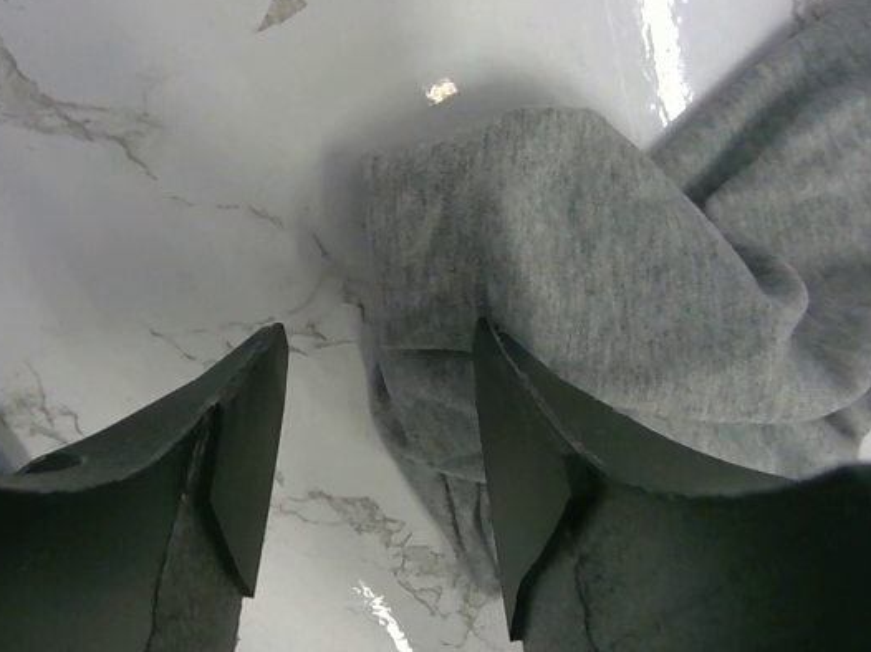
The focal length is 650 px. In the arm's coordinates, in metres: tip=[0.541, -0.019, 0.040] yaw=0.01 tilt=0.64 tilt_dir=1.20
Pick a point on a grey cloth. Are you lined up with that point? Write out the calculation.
Grey cloth: pixel (711, 283)
Spot straight below the gripper: (370, 329)
Error right in the image ≈ 0.069 m
Error up in the image ≈ 0.013 m
Image right, in the arm's axes = (cos(yaw), sin(yaw)) = (cos(0.01), sin(0.01)) = (1.000, 0.010)
Image up, in the arm's axes = (-sin(yaw), cos(yaw)) = (-0.010, 1.000)
Move = error right * image right + error up * image up = 0.069 * (1.000, 0.010) + 0.013 * (-0.010, 1.000) = (0.069, 0.014) m
Target = tip + move = (0.541, -0.019) + (0.069, 0.014) = (0.610, -0.005) m
Distance to move = sqrt(0.069^2 + 0.014^2) = 0.070 m
Lined up (within 0.02 m)? 0.070 >= 0.02, so no
